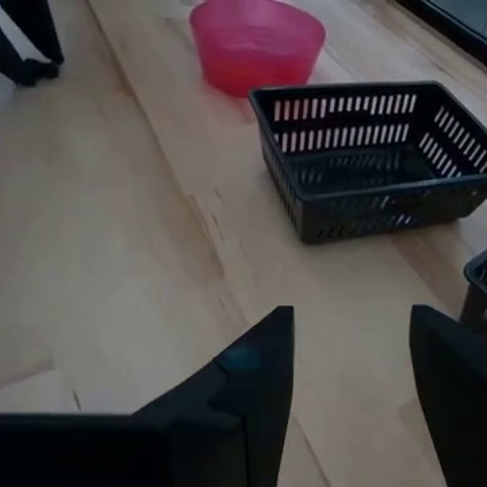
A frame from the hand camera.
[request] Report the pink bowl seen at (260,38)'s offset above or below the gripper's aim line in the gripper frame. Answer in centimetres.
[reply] up by 9.4
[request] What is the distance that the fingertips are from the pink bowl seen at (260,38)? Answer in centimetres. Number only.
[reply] 39.2
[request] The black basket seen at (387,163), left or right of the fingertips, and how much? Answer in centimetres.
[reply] right by 5.0
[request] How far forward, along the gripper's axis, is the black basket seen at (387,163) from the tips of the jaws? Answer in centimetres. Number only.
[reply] 24.9
